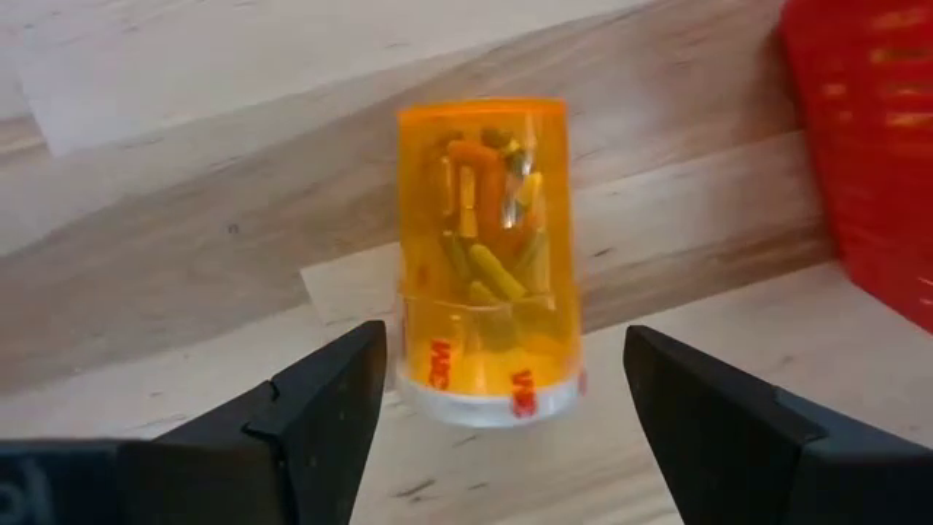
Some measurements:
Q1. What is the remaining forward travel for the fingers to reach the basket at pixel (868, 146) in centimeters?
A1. 1.9 cm

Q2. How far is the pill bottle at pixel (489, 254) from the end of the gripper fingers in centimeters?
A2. 2.6 cm

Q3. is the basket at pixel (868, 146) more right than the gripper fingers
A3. yes

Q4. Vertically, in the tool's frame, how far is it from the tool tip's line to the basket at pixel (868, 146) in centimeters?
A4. 4.4 cm up

